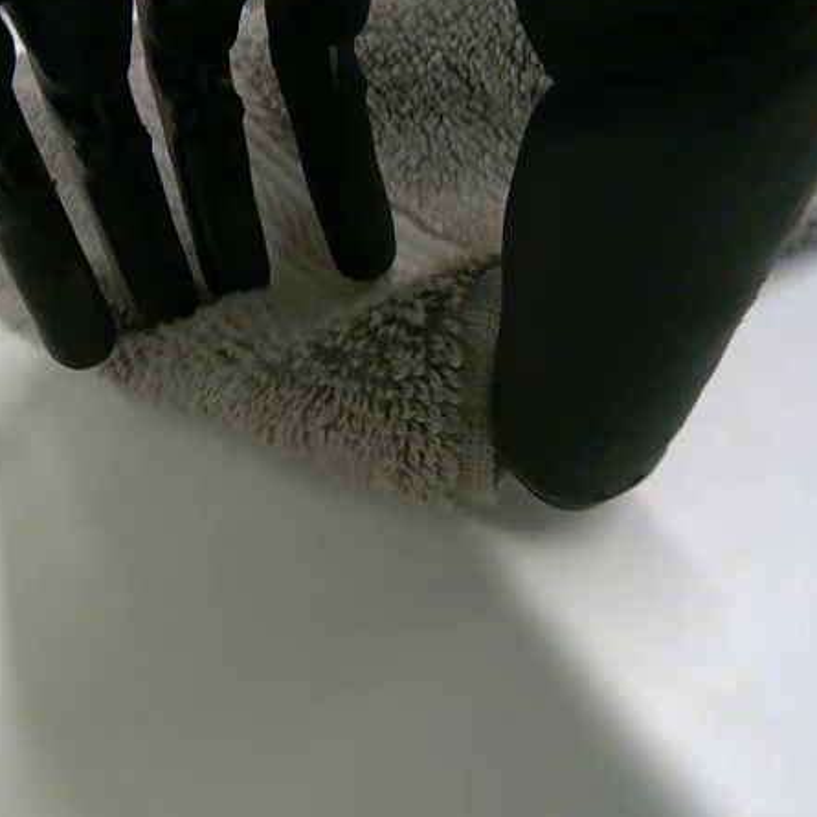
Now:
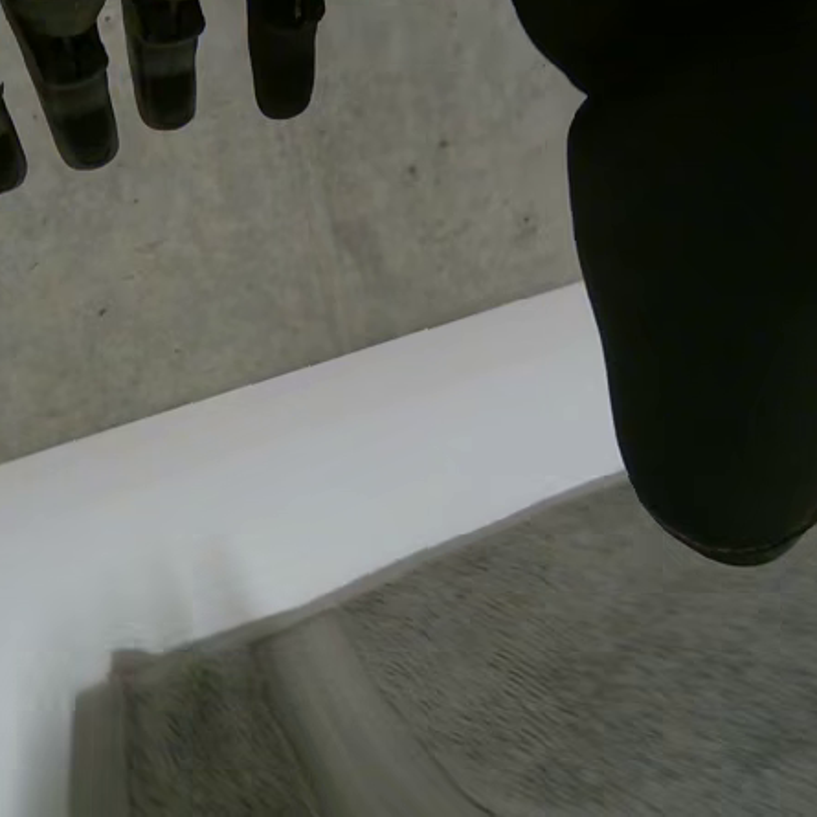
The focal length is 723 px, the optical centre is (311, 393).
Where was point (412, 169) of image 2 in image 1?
out of view
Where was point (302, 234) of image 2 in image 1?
out of view
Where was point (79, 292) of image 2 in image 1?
out of view
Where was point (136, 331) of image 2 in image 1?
out of view
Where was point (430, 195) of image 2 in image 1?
out of view
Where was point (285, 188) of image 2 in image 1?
out of view
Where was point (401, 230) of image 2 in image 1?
out of view
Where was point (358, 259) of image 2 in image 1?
out of view
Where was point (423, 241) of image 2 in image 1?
out of view
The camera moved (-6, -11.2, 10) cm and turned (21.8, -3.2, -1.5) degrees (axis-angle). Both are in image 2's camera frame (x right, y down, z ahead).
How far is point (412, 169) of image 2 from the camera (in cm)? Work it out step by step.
In image 1: out of view, so can't triangulate
Depth by eye: about 67.1 cm
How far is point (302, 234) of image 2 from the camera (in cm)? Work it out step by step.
In image 1: out of view, so can't triangulate
Depth by eye: about 65.2 cm
